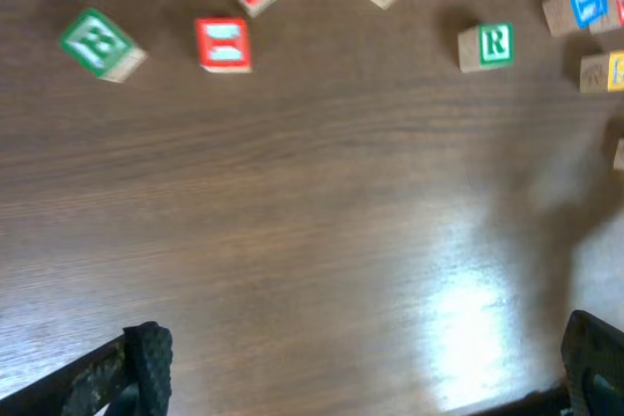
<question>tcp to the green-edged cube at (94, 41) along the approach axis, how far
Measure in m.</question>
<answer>0.179</answer>
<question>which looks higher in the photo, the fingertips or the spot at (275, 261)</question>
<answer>the spot at (275, 261)</answer>
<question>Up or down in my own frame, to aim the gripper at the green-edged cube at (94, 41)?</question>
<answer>up</answer>
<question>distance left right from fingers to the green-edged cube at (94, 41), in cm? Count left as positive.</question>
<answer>16.0</answer>
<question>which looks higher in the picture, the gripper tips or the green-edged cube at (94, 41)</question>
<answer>the green-edged cube at (94, 41)</answer>
